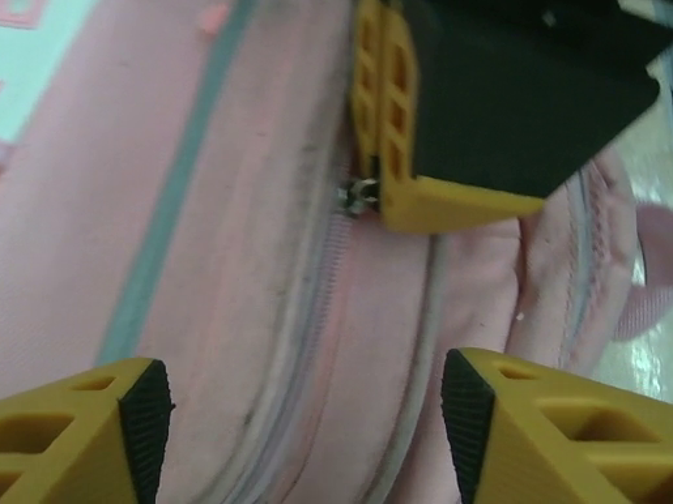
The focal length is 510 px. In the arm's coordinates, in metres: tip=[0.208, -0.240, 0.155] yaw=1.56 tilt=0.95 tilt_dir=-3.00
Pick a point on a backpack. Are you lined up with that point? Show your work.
Backpack: pixel (212, 205)
Going straight down, the gripper lands at: (357, 409)
Error right in the picture ~ -0.043 m
Error up in the picture ~ 0.063 m
Picture right, in the arm's axes = (cos(yaw), sin(yaw)) = (cos(1.56), sin(1.56)) = (0.011, 1.000)
Picture up, in the arm's axes = (-sin(yaw), cos(yaw)) = (-1.000, 0.011)
Move = error right * picture right + error up * picture up = -0.043 * (0.011, 1.000) + 0.063 * (-1.000, 0.011) = (-0.063, -0.042) m
Target = tip + move = (0.208, -0.240) + (-0.063, -0.042) = (0.145, -0.282) m
Distance to move = sqrt((-0.063)**2 + (-0.042)**2) = 0.076 m
Lined up (within 0.02 m)? 0.076 >= 0.02, so no
